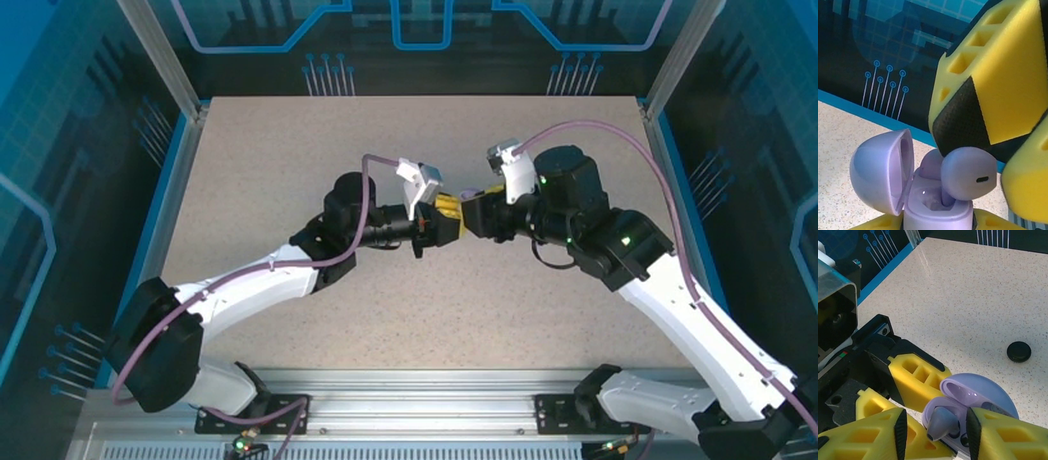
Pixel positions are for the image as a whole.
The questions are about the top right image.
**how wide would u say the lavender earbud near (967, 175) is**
Something like 1.6 centimeters.

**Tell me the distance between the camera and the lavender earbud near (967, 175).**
That's 6.8 centimeters.

